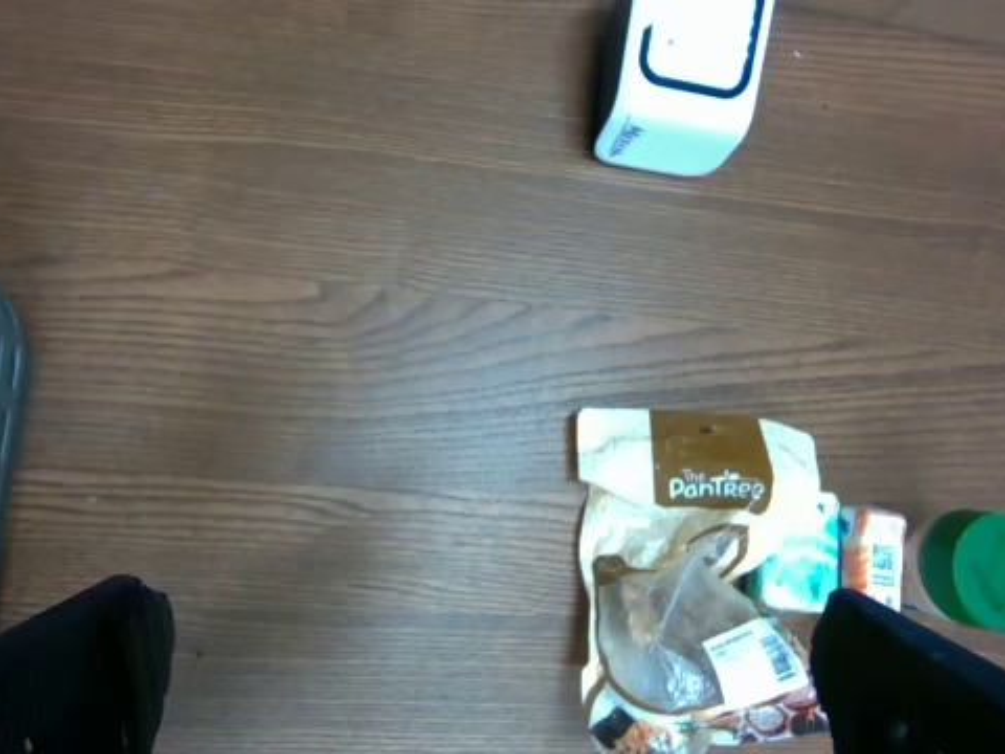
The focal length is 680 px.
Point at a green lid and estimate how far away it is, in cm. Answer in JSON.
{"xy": [980, 556], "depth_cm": 37.8}
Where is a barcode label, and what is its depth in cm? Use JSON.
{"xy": [754, 658], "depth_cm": 36.9}
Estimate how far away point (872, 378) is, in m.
0.48
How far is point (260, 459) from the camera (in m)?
0.40
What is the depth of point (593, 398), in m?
0.44
